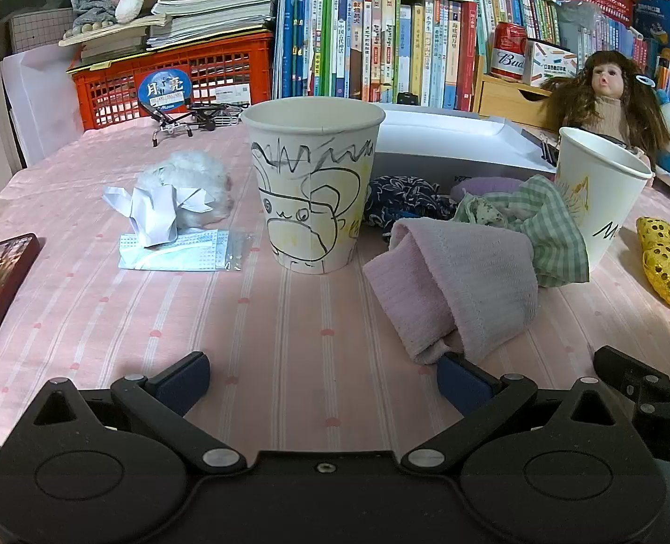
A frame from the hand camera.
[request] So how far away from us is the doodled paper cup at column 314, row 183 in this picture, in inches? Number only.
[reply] 6.4
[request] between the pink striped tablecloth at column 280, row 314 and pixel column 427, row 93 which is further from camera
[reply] pixel column 427, row 93
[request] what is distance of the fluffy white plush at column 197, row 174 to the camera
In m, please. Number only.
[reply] 0.232
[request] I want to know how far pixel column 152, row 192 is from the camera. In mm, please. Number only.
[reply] 195
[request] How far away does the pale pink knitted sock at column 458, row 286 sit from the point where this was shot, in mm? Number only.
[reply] 149
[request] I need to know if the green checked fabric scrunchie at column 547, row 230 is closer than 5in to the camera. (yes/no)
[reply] no
